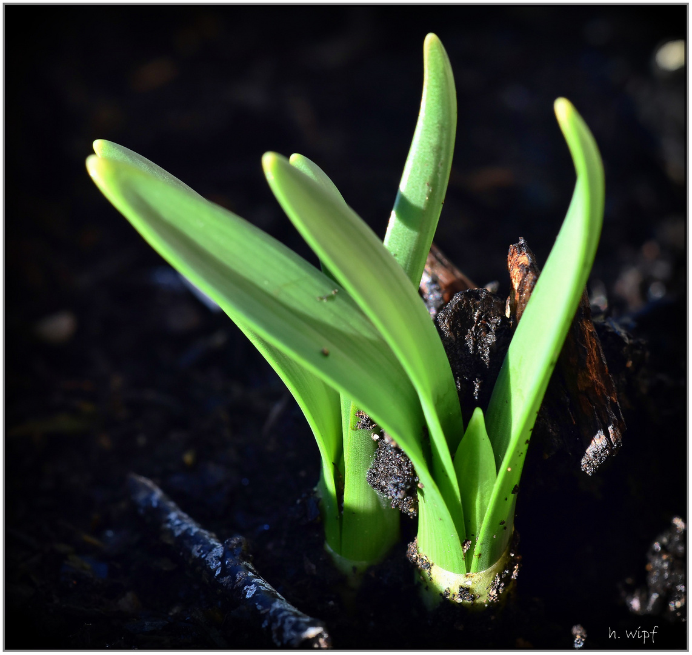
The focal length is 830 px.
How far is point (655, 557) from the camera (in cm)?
16.8
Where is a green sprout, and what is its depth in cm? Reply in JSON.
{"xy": [381, 333], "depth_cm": 12.3}
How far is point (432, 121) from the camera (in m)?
0.13
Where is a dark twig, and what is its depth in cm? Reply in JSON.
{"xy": [227, 567], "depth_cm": 15.5}
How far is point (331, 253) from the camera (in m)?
0.11
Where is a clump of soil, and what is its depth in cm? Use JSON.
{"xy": [474, 344], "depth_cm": 14.6}
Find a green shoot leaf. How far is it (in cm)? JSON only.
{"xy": [541, 333], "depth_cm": 12.2}
